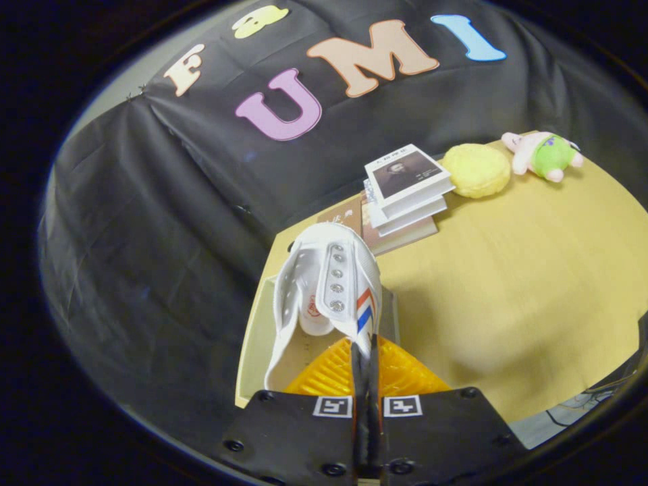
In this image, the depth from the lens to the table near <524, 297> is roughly 23.5 centimeters.
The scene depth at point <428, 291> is 36.7 centimeters.
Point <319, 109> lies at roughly 67.5 centimeters from the camera.
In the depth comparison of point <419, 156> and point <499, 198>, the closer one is point <499, 198>.
